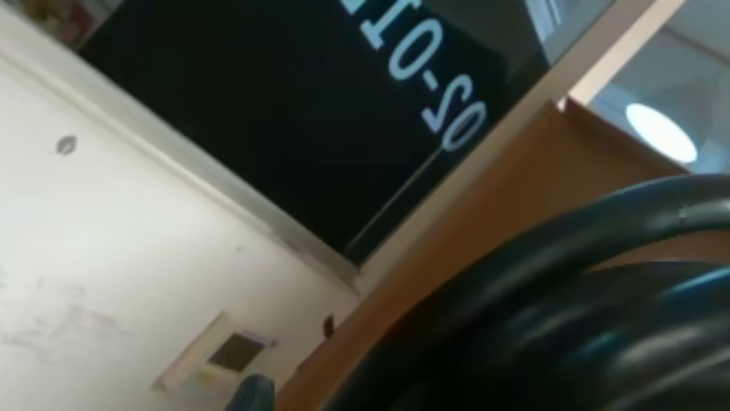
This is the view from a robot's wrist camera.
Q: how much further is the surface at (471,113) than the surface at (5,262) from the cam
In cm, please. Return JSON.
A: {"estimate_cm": 41.9}
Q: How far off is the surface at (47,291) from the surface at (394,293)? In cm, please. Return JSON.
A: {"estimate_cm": 53.3}
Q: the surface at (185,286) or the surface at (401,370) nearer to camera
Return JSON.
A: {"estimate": "surface at (401,370)"}
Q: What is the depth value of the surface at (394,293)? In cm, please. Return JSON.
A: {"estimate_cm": 108.8}
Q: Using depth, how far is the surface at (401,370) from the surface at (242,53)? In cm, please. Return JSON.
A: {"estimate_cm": 68.7}
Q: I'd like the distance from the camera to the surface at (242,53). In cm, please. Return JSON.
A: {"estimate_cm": 73.3}
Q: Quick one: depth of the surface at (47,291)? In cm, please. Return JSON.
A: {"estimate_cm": 69.6}
